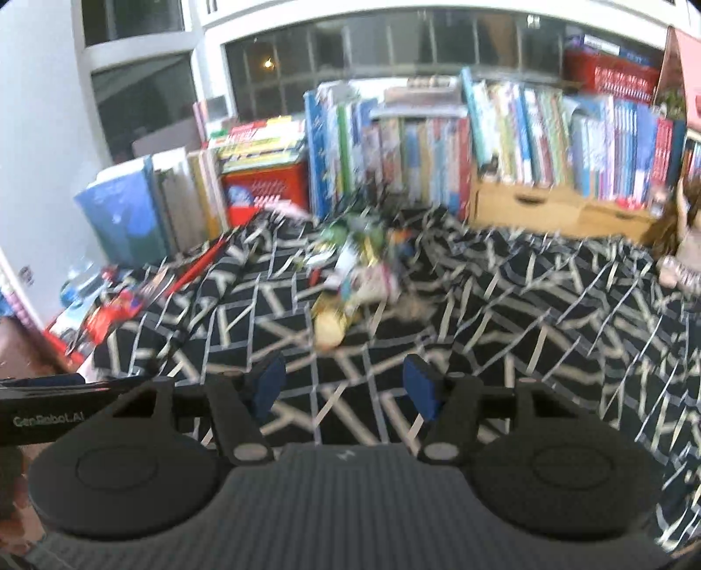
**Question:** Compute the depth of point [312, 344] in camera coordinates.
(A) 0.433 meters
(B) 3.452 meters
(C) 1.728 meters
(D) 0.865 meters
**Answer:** (A)

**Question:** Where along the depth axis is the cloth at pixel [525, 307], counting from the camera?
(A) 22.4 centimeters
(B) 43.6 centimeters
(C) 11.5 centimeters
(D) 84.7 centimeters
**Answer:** (B)

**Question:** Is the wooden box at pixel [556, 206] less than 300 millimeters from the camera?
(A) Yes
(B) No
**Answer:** (B)

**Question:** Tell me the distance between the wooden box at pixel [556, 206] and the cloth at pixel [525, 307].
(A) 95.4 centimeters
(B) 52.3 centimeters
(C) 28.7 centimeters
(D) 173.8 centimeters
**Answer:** (C)

